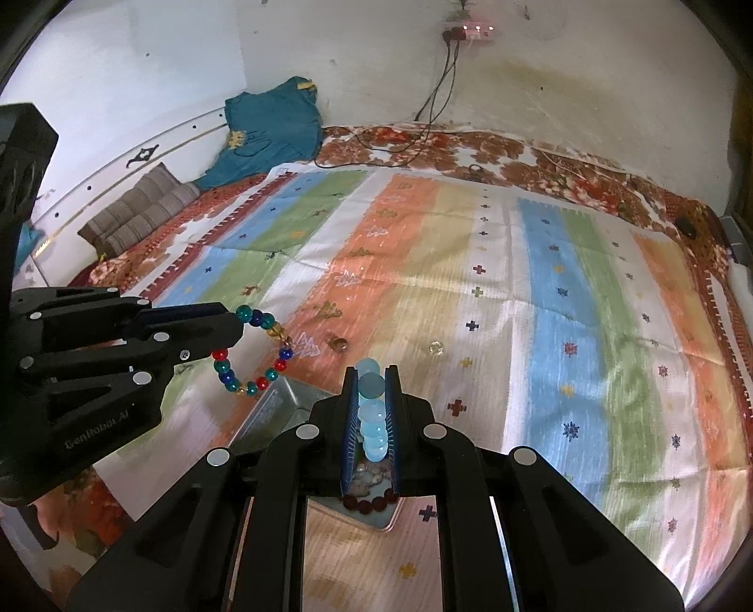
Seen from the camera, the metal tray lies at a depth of 0.26 m.
